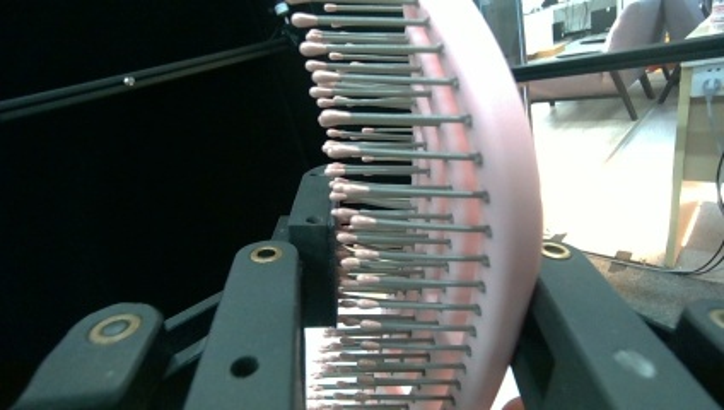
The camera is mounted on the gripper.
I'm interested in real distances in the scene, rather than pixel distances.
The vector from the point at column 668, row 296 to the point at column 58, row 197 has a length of 73.0 in.
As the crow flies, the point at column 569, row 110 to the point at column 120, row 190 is 139.2 in.
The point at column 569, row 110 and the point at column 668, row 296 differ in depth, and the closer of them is the point at column 668, row 296.
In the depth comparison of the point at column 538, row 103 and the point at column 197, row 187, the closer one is the point at column 197, row 187.
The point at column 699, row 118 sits 41.8 in from the camera.
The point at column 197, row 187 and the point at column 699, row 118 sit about 58.6 in from each other.
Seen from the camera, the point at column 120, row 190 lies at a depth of 40.1 in.
